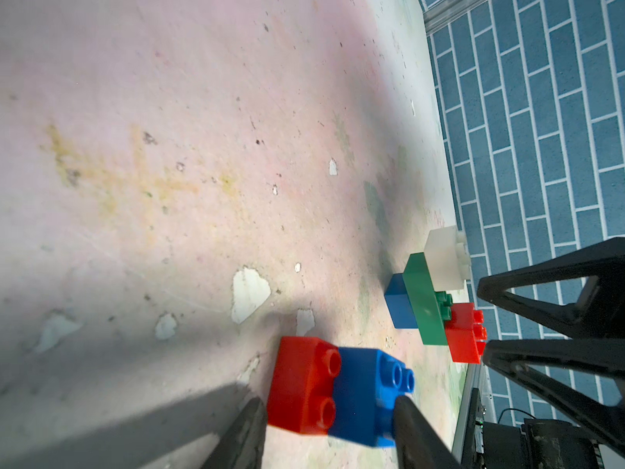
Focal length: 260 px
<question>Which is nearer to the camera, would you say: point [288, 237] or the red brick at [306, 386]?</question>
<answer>red brick at [306, 386]</answer>
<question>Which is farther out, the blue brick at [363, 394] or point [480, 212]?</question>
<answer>point [480, 212]</answer>
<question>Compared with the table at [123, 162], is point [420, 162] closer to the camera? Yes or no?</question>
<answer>no</answer>
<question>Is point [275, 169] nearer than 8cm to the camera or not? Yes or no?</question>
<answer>no</answer>
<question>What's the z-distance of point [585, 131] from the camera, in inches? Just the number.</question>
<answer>19.4</answer>
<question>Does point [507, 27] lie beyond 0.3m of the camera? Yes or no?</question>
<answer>yes</answer>
